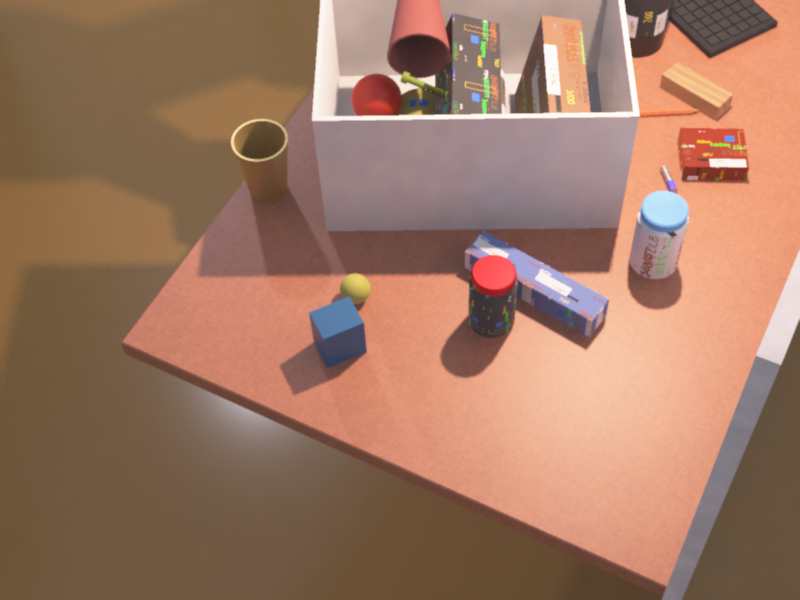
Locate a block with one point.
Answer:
(338,332)

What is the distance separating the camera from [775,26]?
1881mm

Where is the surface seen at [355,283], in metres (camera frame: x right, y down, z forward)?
(-0.058, -0.021, 1.585)

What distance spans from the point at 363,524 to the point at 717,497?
110.5 centimetres

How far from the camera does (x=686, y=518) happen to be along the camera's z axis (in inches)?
56.13

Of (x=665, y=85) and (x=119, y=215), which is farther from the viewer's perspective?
(x=119, y=215)

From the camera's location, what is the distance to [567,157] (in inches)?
61.25

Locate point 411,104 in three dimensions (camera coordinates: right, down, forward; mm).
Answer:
(16, -274, 1717)

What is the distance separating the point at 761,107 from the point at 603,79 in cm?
23.9

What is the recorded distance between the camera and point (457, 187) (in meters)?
1.607

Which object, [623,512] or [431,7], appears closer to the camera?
[623,512]

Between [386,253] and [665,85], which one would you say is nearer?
[386,253]

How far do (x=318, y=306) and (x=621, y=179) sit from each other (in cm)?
42.9

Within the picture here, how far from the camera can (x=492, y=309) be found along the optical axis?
4.978 ft

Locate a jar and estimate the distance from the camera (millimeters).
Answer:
(659,234), 1542 millimeters

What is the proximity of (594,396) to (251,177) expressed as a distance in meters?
0.547

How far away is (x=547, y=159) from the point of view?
5.116ft

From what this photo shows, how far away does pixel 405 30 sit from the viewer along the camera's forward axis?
1605 mm

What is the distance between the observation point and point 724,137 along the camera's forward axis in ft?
5.648
